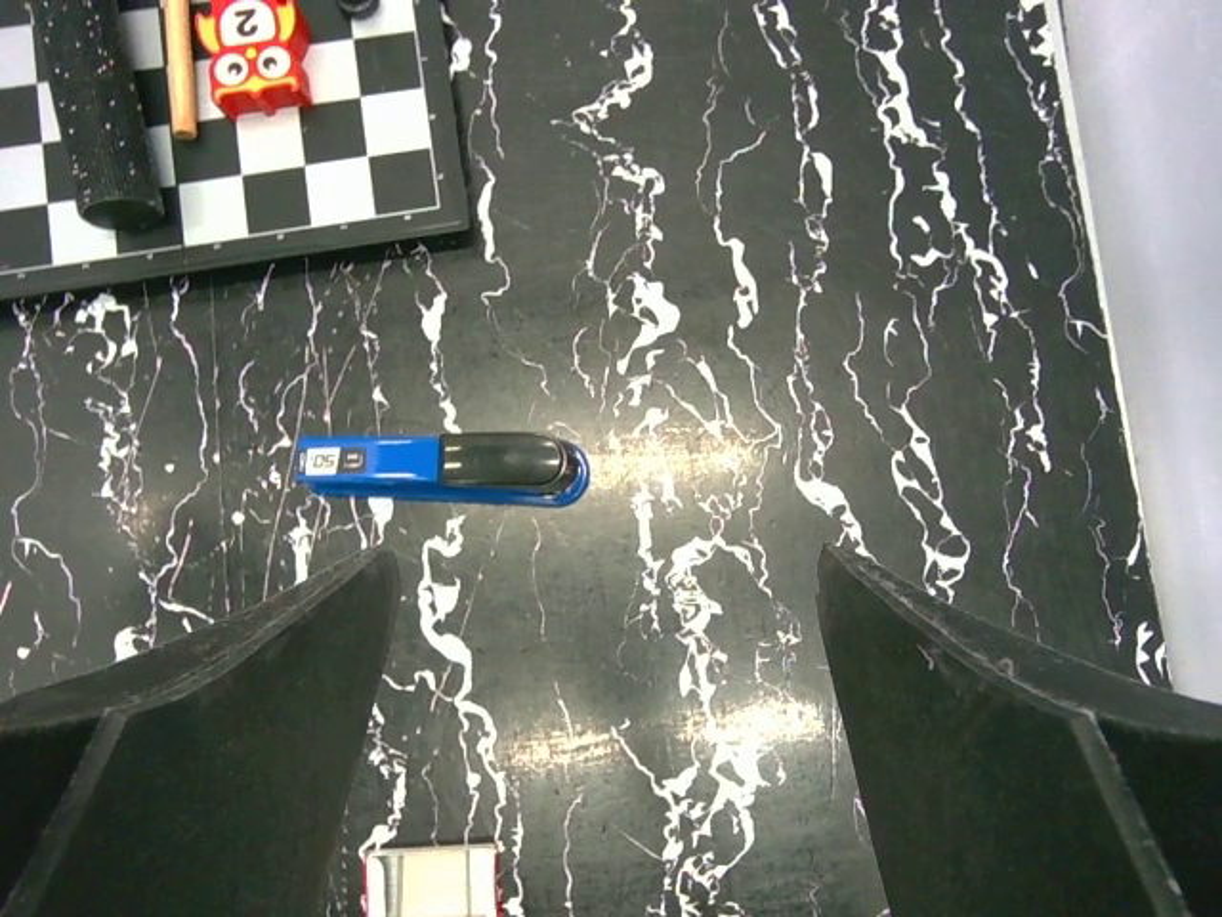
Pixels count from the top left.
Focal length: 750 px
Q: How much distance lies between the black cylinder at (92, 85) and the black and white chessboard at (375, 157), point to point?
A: About 5.6 inches.
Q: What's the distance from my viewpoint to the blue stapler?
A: About 14.2 inches.
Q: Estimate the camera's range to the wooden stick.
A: About 16.0 inches.
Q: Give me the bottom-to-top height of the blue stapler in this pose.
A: About 2.4 inches.
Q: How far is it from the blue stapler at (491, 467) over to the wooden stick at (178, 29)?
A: About 12.0 inches.
